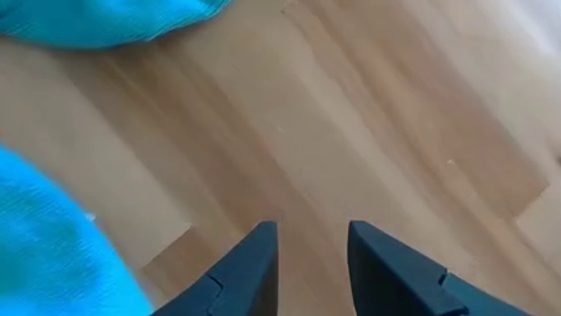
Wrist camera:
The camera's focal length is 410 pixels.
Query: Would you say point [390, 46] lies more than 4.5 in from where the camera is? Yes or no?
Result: yes
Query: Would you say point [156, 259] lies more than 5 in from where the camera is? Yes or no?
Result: yes
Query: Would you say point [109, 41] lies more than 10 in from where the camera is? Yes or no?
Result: no
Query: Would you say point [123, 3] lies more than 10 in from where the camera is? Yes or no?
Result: no
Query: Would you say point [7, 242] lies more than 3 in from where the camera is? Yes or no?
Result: yes
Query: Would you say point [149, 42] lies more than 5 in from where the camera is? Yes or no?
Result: yes
